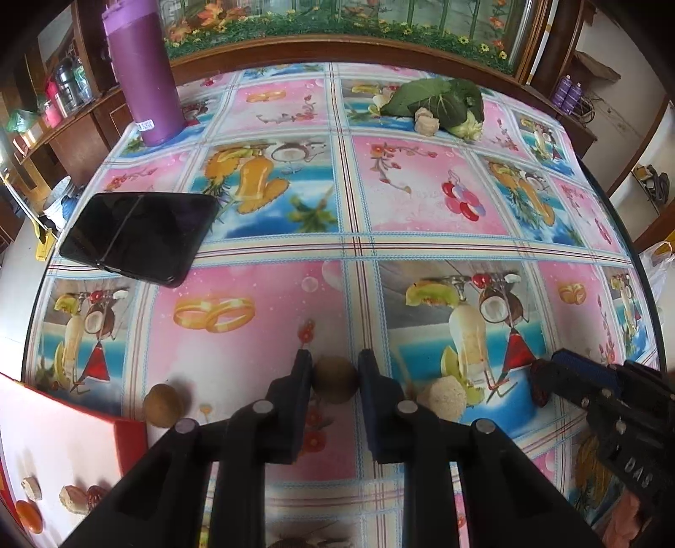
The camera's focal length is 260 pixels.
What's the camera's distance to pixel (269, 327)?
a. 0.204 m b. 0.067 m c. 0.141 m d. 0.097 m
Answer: c.
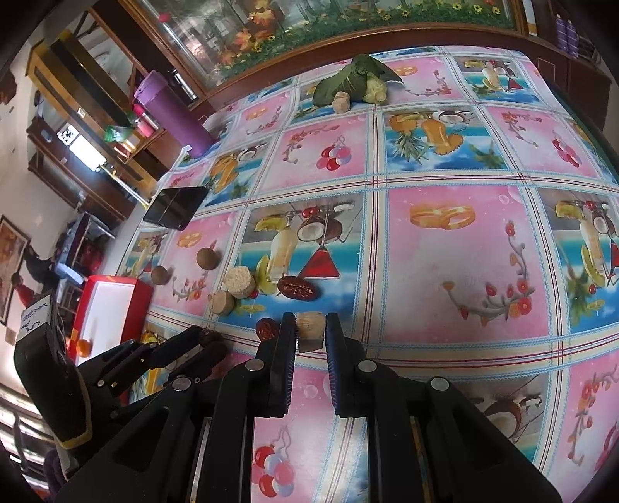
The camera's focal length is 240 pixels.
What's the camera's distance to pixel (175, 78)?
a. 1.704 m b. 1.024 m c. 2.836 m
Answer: b.
